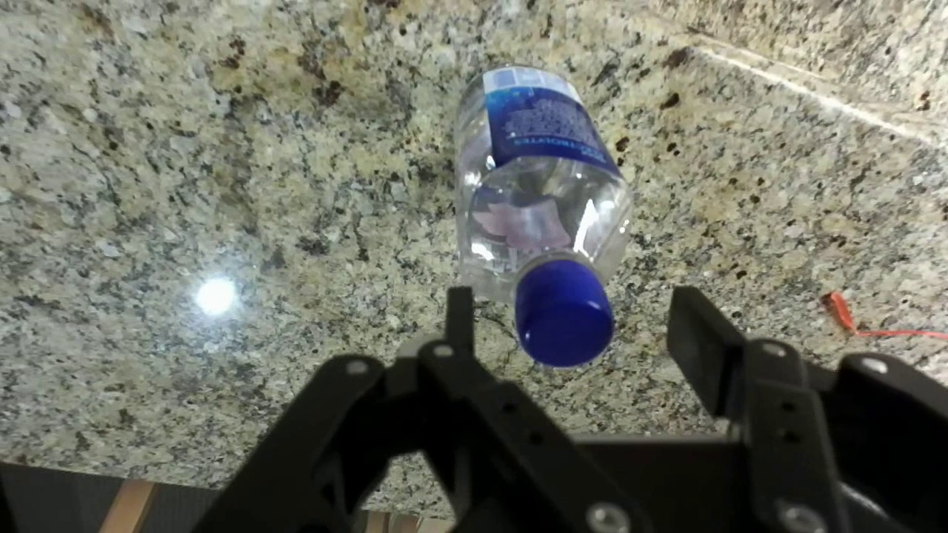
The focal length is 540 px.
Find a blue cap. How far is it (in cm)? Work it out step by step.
Pixel: (563, 314)
Edge pixels: (546, 262), (578, 365)
Span in pixels = √((578 − 546)² + (365 − 262)²) = 108 px
Actual span ≈ 3.4 cm
Distance = focal length × actual span ÷ span in pixels = 540 × 3.4 ÷ 108 = 17.0 cm
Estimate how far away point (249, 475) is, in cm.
8.5
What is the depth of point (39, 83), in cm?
28.8
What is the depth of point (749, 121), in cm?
32.0
